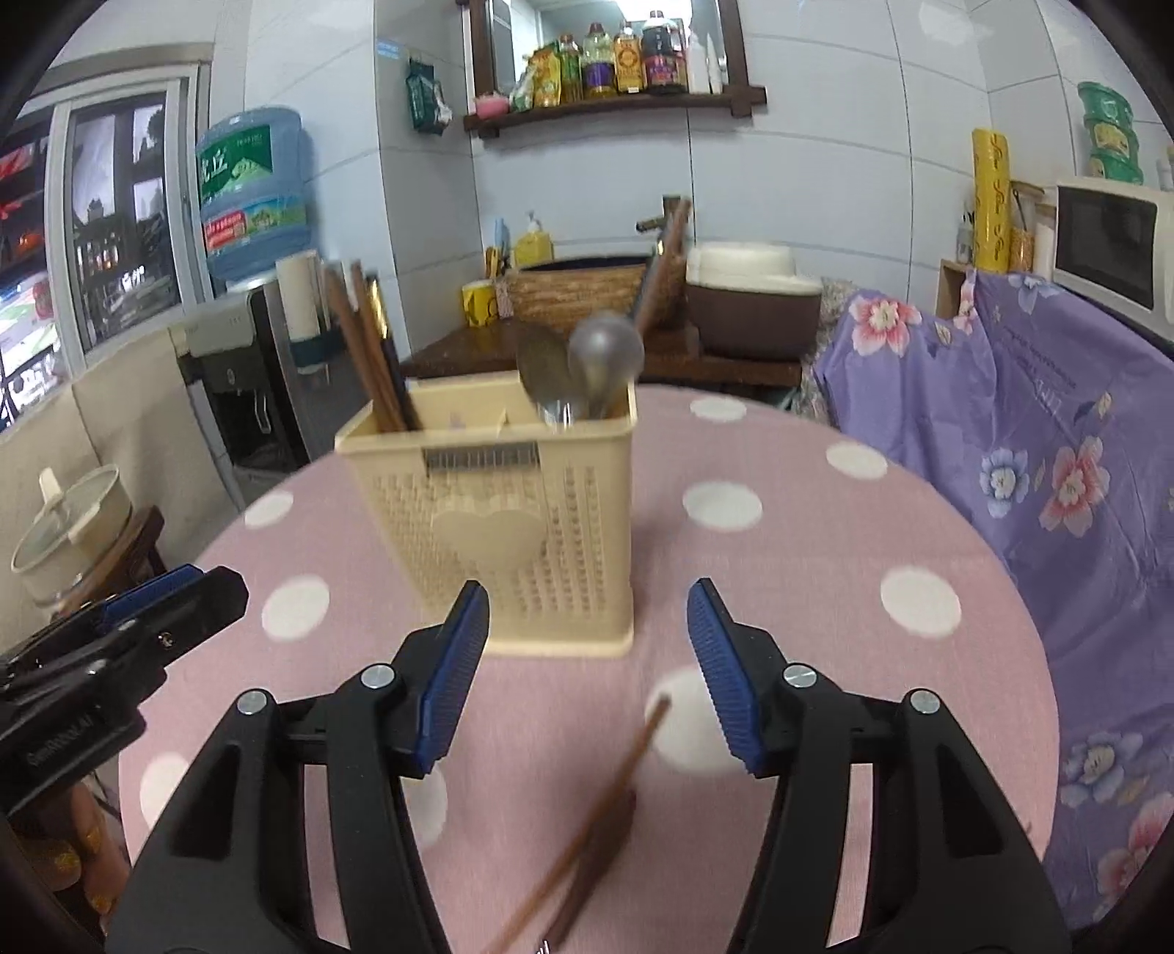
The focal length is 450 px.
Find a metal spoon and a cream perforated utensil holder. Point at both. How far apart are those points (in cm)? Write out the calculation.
Metal spoon: at (605, 346), depth ≈ 21.0 cm
Cream perforated utensil holder: at (499, 498), depth ≈ 20.2 cm
Gap across the image ≈ 8.7 cm
Depth gap = 21.0 - 20.2 = 0.8 cm
Distance = sqrt(gap across the image^2 + depth gap^2) = sqrt(8.7^2 + 0.8^2) = 8.7 cm
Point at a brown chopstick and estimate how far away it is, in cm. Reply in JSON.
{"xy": [621, 780], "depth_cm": 19.0}
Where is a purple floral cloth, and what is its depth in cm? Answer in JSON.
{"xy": [963, 412], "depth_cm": 58.6}
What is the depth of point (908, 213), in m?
0.804
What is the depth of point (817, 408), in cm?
69.4
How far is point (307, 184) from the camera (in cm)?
75.3
